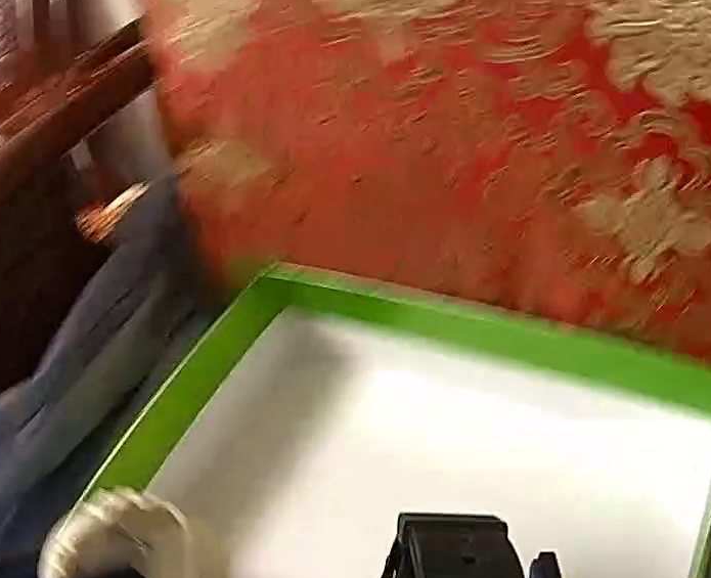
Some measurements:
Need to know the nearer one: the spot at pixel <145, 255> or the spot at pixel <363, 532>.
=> the spot at pixel <363, 532>
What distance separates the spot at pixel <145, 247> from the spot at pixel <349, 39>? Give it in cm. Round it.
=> 26cm
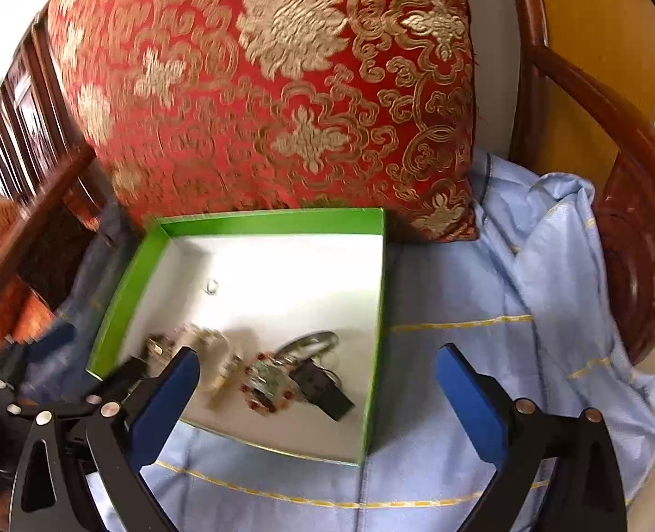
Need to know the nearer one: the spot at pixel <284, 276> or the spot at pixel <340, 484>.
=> the spot at pixel <340, 484>
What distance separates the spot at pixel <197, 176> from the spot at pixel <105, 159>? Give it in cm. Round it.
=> 14cm
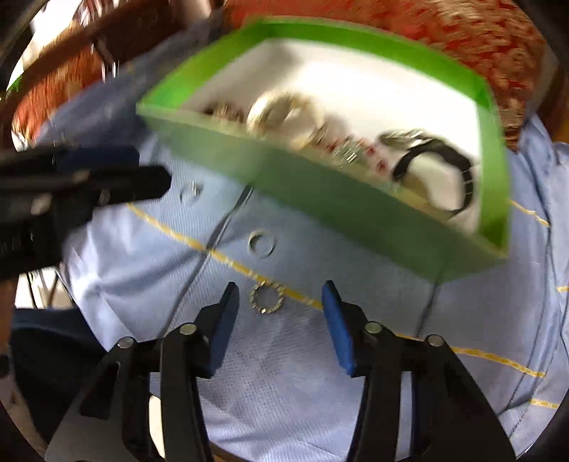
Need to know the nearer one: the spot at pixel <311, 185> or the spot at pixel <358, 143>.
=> the spot at pixel <311, 185>
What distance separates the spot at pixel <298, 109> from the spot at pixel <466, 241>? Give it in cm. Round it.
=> 17cm
